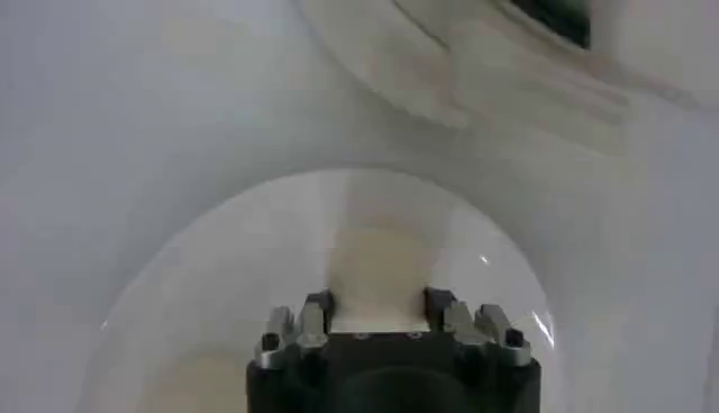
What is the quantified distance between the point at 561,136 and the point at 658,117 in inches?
4.25

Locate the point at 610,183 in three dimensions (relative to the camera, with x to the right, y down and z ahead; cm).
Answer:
(21.1, -2.4, 30.8)

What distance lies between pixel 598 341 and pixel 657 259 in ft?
0.306

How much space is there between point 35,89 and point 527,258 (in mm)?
345

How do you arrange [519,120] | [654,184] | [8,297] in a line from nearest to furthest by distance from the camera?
[8,297] < [519,120] < [654,184]

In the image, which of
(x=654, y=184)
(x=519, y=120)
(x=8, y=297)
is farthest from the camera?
(x=654, y=184)

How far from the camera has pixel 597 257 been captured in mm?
302

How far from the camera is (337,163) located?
0.824 feet

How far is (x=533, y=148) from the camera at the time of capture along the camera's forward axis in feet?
0.950

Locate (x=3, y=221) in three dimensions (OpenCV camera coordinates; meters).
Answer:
(-0.203, 0.006, 0.205)

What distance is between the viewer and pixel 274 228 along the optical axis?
223mm

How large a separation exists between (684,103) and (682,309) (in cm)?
18.6

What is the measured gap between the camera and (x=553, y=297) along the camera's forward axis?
29.1cm

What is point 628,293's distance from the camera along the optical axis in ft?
1.015

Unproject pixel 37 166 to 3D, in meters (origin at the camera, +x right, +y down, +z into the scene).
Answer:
(-0.188, -0.026, 0.209)

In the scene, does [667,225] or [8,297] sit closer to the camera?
[8,297]

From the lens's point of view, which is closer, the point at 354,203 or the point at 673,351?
the point at 354,203

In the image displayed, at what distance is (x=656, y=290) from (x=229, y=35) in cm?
39.8

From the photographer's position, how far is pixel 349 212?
23.4cm

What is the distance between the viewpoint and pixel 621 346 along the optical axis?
0.306m

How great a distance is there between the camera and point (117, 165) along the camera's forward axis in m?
0.219
